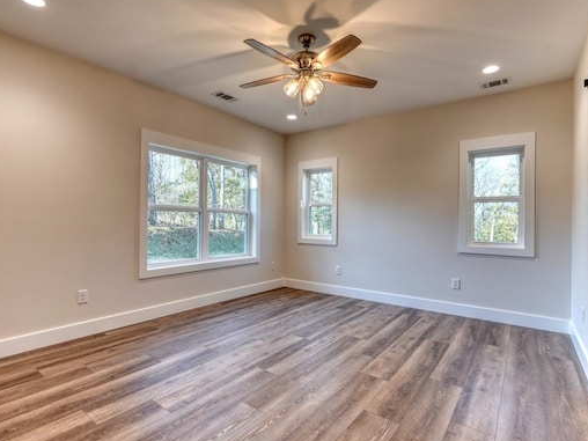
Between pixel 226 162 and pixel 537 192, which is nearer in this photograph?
pixel 537 192

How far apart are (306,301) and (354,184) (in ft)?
6.09

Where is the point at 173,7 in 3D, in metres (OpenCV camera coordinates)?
(-0.86, -1.51, 2.27)

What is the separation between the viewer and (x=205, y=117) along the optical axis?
13.8 ft

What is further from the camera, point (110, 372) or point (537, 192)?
point (537, 192)

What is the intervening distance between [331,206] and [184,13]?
336cm

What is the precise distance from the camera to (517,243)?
3681 millimetres

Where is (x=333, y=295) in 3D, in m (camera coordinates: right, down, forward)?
(0.61, 1.15, 4.91)

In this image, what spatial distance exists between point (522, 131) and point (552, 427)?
2.99 m

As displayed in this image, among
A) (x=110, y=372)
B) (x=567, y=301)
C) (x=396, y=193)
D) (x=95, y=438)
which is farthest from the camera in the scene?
(x=396, y=193)

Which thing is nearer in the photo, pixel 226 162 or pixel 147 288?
pixel 147 288

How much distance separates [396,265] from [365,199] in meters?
1.03

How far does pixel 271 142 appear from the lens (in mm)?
5278

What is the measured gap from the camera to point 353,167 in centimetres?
481

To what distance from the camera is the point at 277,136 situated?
17.7 ft

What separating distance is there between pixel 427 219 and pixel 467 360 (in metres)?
1.92

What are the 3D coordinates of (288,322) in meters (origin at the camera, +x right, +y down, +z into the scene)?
(-0.06, 1.15, 3.62)

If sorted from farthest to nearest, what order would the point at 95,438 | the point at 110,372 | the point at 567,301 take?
1. the point at 567,301
2. the point at 110,372
3. the point at 95,438

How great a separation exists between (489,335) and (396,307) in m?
1.17

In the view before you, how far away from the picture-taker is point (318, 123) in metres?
4.91

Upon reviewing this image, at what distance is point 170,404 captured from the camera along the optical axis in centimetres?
199

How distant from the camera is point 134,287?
137 inches

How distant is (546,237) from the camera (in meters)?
3.46
